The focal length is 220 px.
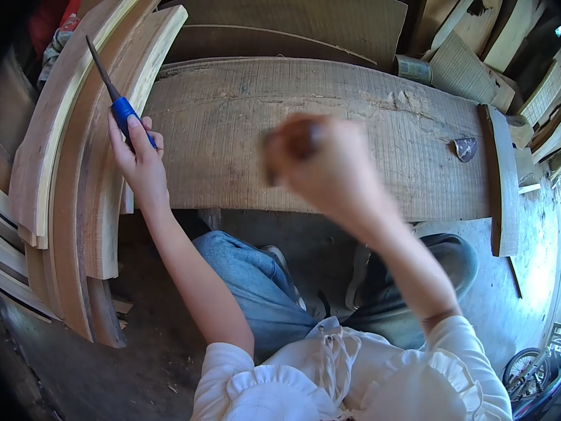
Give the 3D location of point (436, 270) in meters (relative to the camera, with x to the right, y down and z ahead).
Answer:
(0.170, 0.065, 0.184)

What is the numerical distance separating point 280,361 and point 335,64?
1.777 feet

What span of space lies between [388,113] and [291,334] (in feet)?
1.55

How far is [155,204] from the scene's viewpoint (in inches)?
8.07

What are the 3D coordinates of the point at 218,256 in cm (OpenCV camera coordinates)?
(-9.0, 6.5, 29.7)

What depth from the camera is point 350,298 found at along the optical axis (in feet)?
2.02

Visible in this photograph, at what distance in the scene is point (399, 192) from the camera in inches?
13.71

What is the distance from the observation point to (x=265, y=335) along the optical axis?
0.33m

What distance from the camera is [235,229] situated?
0.65 m

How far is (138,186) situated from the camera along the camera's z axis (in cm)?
19.5

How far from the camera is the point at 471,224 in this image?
679 mm

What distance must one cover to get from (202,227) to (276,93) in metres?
0.34

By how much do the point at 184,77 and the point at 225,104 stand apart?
0.13 meters

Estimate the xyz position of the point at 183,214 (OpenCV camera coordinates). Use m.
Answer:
(-0.219, 0.009, 0.455)

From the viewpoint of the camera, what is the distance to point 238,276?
30.7 centimetres

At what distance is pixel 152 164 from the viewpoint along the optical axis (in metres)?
0.20

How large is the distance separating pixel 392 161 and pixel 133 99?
1.476 ft
